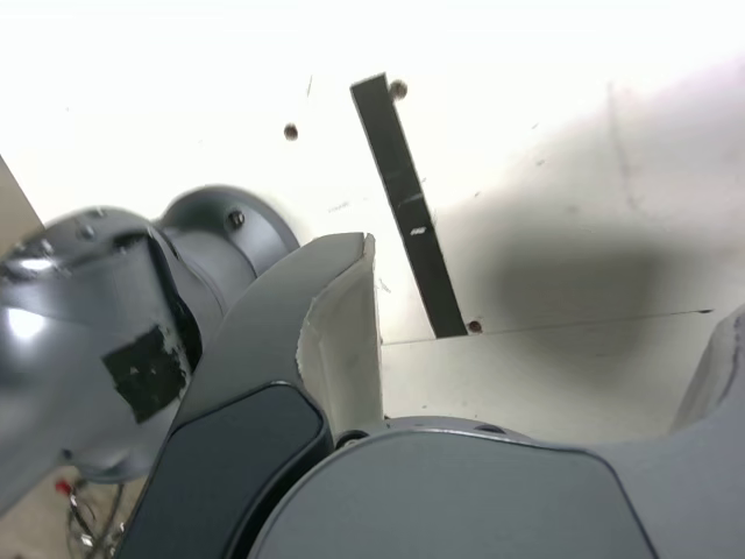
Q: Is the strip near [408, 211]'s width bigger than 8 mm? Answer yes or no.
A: yes
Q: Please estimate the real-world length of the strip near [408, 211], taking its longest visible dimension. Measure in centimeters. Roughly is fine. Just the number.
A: 15
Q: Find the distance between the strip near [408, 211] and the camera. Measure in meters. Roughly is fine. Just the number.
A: 0.24
